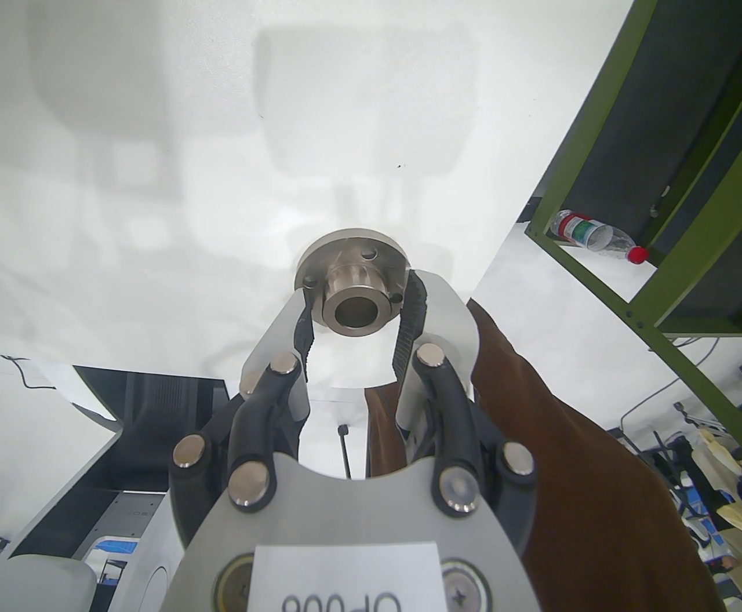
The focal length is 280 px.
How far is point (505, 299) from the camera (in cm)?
101.4
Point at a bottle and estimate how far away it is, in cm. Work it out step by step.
Position in the image: (586, 232)
Edges: (553, 220), (648, 256)
Size in the image = sqrt((648 - 553)**2 + (256 - 220)**2) = 102 px
True size ~ 21.6 cm
Distance from the camera = focal length * true size / size in the image = 280 * 21.6 / 102 = 59.3 cm
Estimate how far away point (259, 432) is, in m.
0.068
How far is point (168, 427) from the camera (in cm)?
60.7
